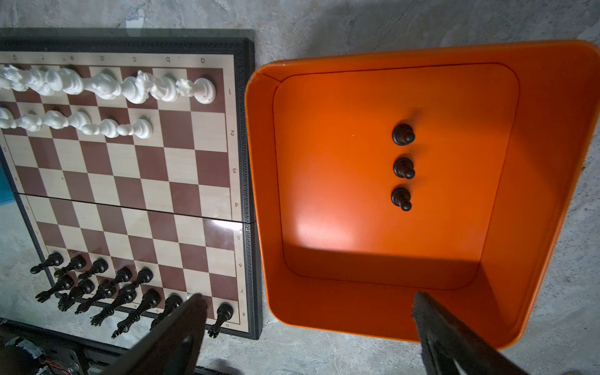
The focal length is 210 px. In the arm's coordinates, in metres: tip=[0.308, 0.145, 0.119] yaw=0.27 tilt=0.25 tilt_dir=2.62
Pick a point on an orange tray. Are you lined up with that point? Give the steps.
Orange tray: at (498, 107)
Spot straight below the gripper: (326, 207)
Error right in the image ≈ 0.123 m
Error up in the image ≈ 0.082 m
Image right, in the arm's axes = (cos(yaw), sin(yaw)) = (cos(0.27), sin(0.27)) = (0.964, 0.267)
Image up, in the arm's axes = (-sin(yaw), cos(yaw)) = (-0.267, 0.964)
Move = error right × image right + error up × image up = 0.123 × (0.964, 0.267) + 0.082 × (-0.267, 0.964) = (0.097, 0.112) m
Target = tip + move = (0.308, 0.145) + (0.097, 0.112) = (0.405, 0.257) m
Distance to move = √(0.097² + 0.112²) = 0.148 m
Lined up (within 0.02 m)? 0.148 ≥ 0.02, so no
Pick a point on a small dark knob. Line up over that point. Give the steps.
Small dark knob: at (401, 196)
Spot straight below the gripper: (326, 207)
Error right in the image ≈ 0.061 m
Error up in the image ≈ 0.017 m
Image right, in the arm's axes = (cos(yaw), sin(yaw)) = (cos(0.27), sin(0.27)) = (0.964, 0.267)
Image up, in the arm's axes = (-sin(yaw), cos(yaw)) = (-0.267, 0.964)
Move = error right × image right + error up × image up = 0.061 × (0.964, 0.267) + 0.017 × (-0.267, 0.964) = (0.054, 0.033) m
Target = tip + move = (0.308, 0.145) + (0.054, 0.033) = (0.362, 0.178) m
Distance to move = √(0.054² + 0.033²) = 0.063 m
Lined up already (within 0.02 m)? 0.063 ≥ 0.02, so no
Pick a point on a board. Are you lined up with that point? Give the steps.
Board: at (136, 202)
Spot straight below the gripper: (326, 207)
Error right in the image ≈ -0.195 m
Error up in the image ≈ -0.002 m
Image right, in the arm's axes = (cos(yaw), sin(yaw)) = (cos(0.27), sin(0.27)) = (0.964, 0.267)
Image up, in the arm's axes = (-sin(yaw), cos(yaw)) = (-0.267, 0.964)
Move = error right × image right + error up × image up = -0.195 × (0.964, 0.267) + (-0.002) × (-0.267, 0.964) = (-0.187, -0.054) m
Target = tip + move = (0.308, 0.145) + (-0.187, -0.054) = (0.121, 0.091) m
Distance to move = √((-0.187)² + (-0.054)²) = 0.195 m
Lined up (within 0.02 m)? 0.195 ≥ 0.02, so no
